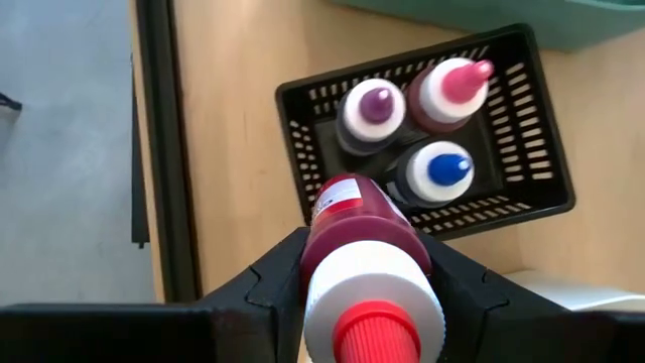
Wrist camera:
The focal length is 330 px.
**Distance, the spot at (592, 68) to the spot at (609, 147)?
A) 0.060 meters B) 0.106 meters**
A

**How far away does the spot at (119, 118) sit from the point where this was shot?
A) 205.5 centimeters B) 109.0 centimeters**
B

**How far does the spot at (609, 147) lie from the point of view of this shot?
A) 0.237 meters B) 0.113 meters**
A

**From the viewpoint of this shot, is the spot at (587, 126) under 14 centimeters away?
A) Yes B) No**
B

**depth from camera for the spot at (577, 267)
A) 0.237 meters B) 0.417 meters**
A

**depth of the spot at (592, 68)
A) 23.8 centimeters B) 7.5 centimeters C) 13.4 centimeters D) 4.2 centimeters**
A

